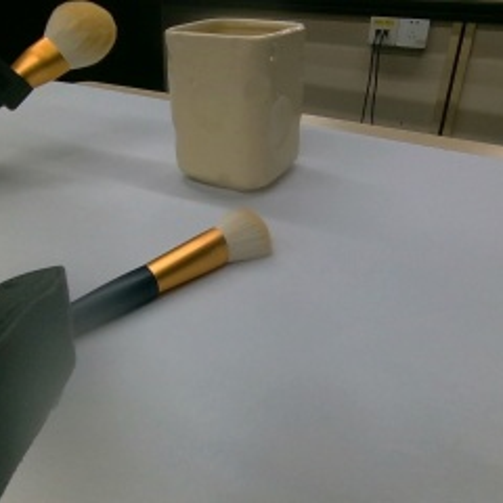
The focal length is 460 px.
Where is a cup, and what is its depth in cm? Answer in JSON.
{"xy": [233, 57], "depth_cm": 28.5}
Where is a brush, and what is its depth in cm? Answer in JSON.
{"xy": [233, 242], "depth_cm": 25.5}
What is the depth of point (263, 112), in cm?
30.5
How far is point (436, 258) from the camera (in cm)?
26.7
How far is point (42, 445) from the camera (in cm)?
16.7
